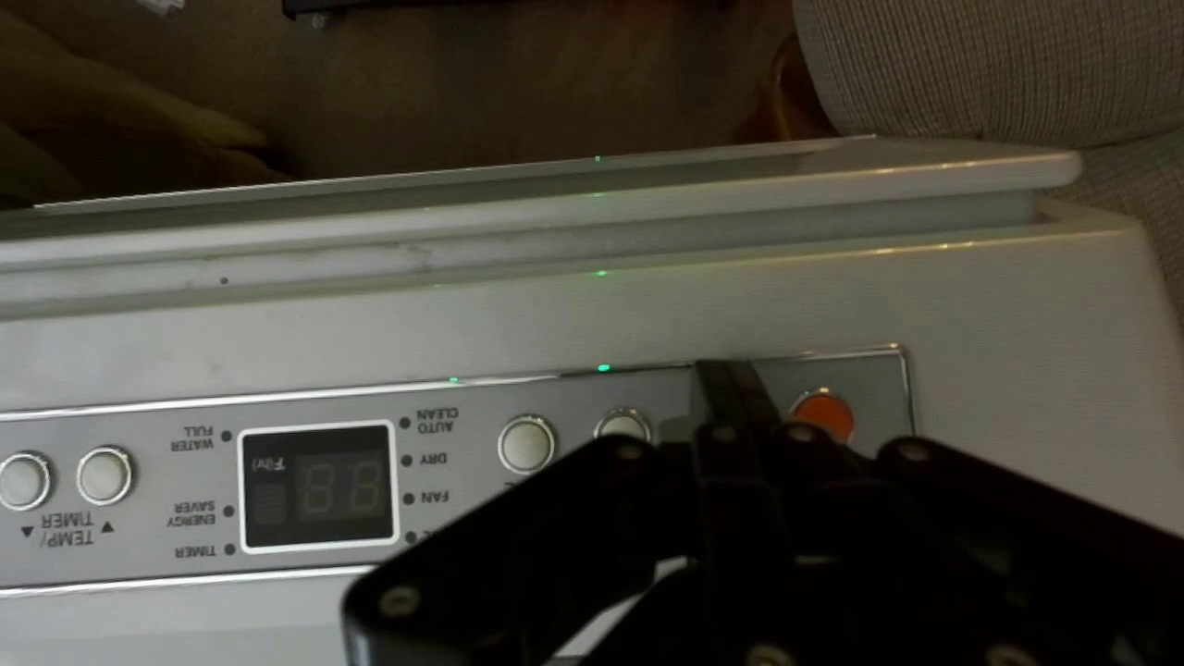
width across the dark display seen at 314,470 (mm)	40
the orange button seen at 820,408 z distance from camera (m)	0.177
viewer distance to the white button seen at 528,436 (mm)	181
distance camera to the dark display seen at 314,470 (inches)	7.2
